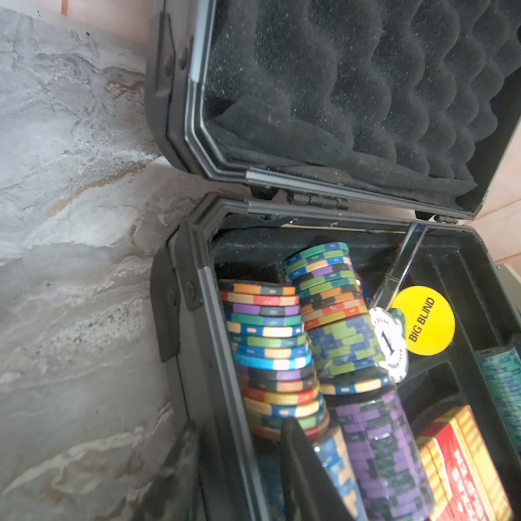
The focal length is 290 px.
(1) Is the lid located at [360, 100] beyond where the jaws end up after a 5 cm advance along their pointing direction? Answer yes or no.
Solution: yes
(2) What is the up/down distance the TCP must travel in the tool frame to align with the lid located at [360, 100]?
Solution: up 9.1 cm
(3) Relative to my fingertips, how far to the side is the lid located at [360, 100]?
Solution: right 6.0 cm
